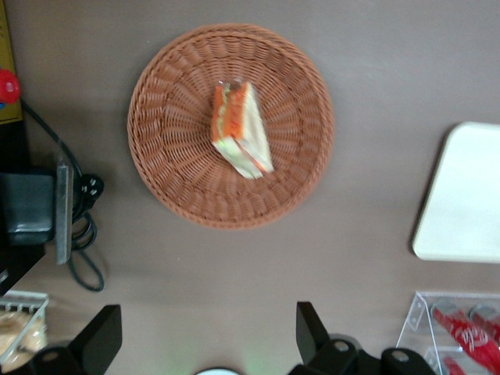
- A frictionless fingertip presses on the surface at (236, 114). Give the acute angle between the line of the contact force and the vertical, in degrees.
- 64°.
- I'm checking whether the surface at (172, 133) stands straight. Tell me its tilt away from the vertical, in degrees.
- 83°.
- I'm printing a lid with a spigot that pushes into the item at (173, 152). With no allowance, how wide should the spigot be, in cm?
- 27.6 cm.
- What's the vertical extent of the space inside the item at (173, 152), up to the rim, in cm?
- 3.9 cm.
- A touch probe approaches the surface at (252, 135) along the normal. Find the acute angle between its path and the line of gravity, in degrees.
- 72°.
